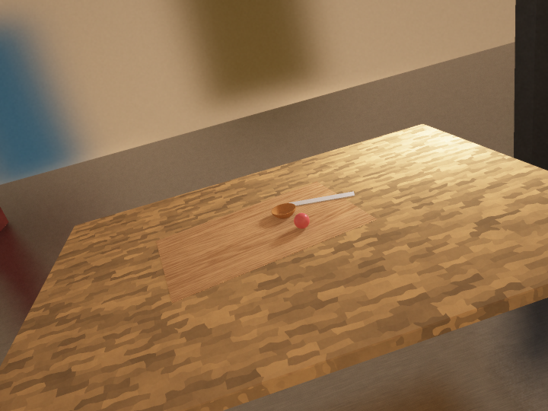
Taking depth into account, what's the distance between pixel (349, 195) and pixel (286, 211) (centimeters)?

Approx. 18 cm.

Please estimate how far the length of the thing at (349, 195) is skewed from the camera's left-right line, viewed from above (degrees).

Approx. 4 deg.

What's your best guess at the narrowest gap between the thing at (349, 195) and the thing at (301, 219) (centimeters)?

Approx. 11 cm.

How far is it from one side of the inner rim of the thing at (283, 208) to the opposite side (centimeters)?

Approx. 7 cm.

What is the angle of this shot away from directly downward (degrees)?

Approx. 66 deg.

